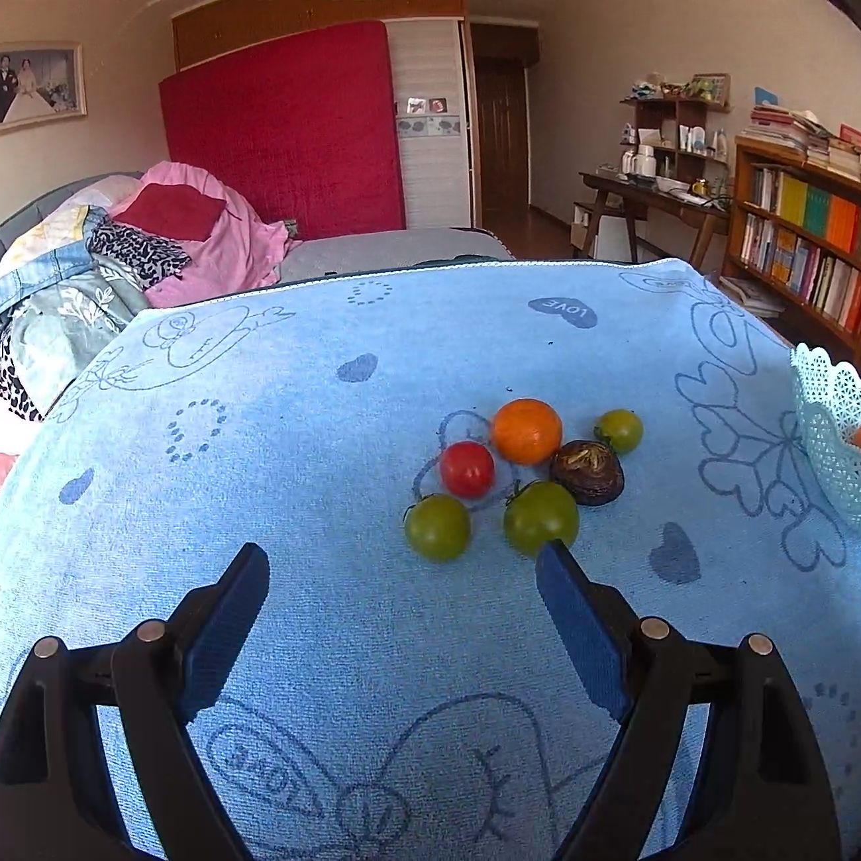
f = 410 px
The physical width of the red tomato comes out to 0.028 metres.
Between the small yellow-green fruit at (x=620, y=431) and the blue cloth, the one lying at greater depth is the blue cloth.
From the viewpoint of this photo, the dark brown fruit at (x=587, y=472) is 0.189 metres away.
